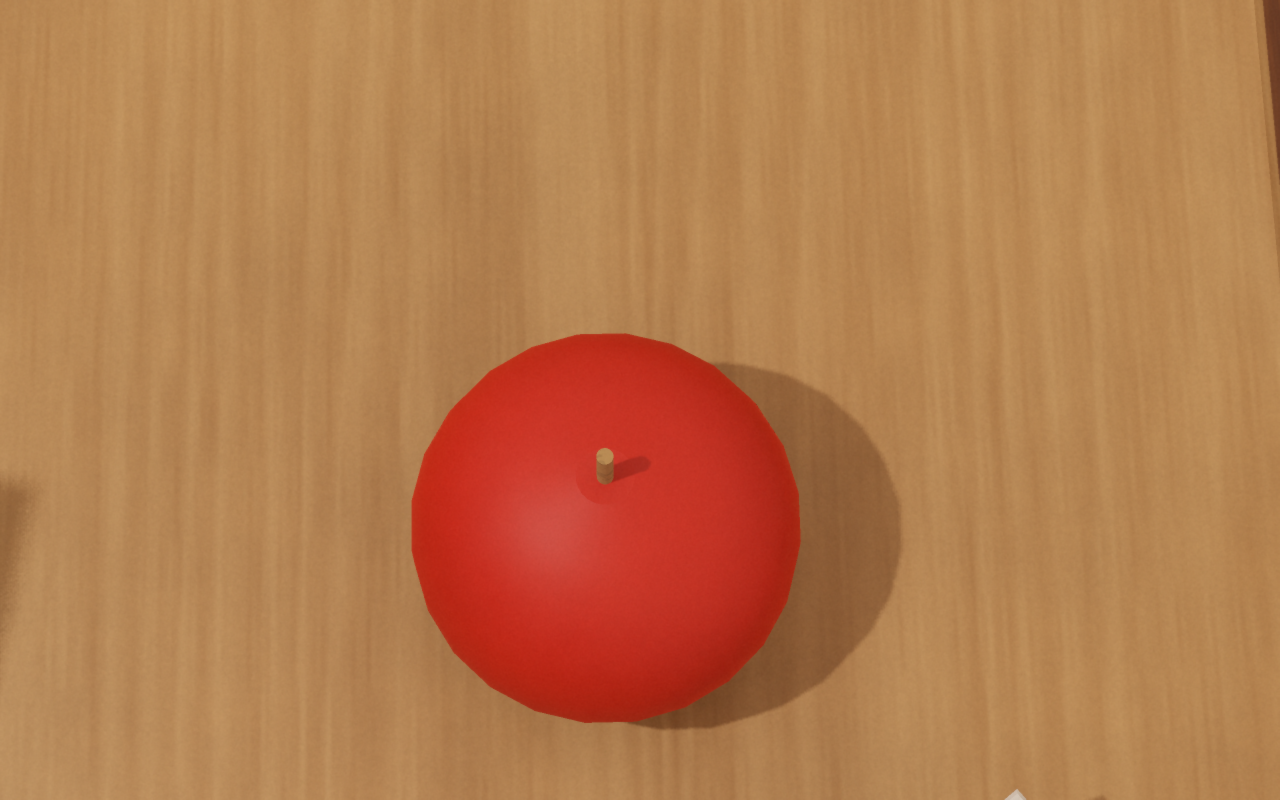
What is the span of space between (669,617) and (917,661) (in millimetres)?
64

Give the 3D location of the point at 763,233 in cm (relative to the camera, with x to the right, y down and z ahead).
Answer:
(2.1, -2.8, 56.8)

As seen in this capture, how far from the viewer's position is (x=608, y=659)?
0.50 meters

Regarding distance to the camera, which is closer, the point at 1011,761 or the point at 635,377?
the point at 635,377

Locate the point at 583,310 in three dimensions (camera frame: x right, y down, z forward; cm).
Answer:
(-1.0, -1.5, 56.4)

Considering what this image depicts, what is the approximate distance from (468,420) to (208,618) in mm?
67

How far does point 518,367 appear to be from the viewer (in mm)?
512

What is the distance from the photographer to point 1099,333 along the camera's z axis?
0.56 meters

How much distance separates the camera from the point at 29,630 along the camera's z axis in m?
0.55

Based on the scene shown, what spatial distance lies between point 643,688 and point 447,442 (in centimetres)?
4.8

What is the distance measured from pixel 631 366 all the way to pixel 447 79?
92 millimetres

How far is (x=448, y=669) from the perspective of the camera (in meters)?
0.54

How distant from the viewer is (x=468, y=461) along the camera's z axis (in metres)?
0.50

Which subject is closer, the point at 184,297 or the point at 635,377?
the point at 635,377

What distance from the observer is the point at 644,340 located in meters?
0.52

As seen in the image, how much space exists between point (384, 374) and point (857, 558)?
3.34 inches

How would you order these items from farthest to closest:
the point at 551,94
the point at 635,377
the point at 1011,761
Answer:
1. the point at 551,94
2. the point at 1011,761
3. the point at 635,377

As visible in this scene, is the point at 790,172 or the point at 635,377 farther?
the point at 790,172

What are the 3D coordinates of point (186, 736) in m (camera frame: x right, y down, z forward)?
(-0.073, 0.054, 0.541)

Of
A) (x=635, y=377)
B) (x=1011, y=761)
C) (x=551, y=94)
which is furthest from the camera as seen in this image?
(x=551, y=94)

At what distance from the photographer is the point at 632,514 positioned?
0.49m

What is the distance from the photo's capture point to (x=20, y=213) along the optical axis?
0.57 metres

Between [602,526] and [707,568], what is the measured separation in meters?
0.02
